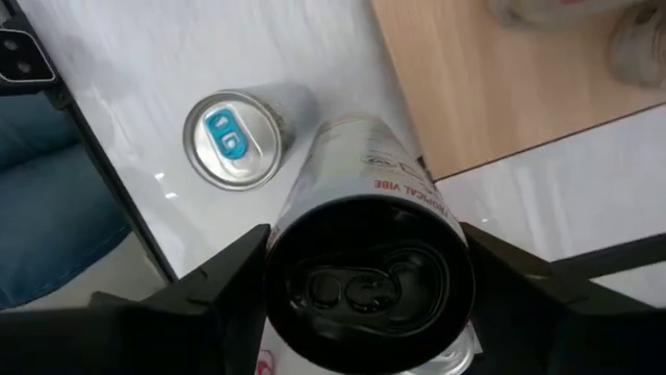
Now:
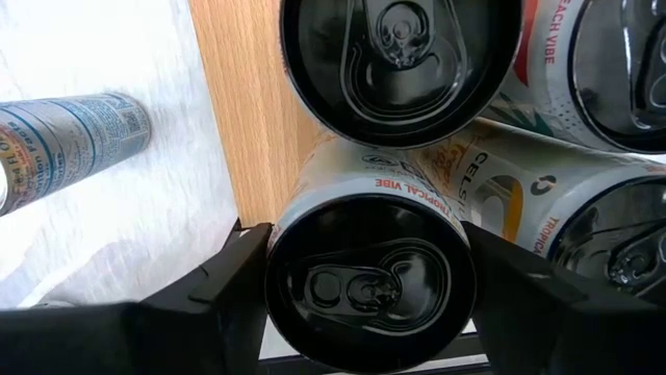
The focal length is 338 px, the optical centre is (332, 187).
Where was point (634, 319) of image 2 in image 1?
on the gripper
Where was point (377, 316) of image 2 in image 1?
moved
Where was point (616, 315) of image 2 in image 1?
on the gripper
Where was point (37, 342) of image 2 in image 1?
on the gripper
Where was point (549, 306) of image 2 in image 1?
on the gripper
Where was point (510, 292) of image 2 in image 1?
on the gripper
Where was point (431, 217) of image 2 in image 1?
on the gripper
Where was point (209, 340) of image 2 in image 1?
on the gripper
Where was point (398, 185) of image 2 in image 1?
moved
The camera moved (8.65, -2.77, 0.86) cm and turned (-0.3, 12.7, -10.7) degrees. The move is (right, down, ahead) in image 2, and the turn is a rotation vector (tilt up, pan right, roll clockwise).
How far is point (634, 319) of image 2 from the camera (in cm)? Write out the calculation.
Match in image 1: it moves with the camera, so can't triangulate
Depth: about 5.0 cm
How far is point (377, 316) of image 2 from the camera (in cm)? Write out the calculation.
Match in image 1: it moved, so can't triangulate
Depth: about 8.9 cm
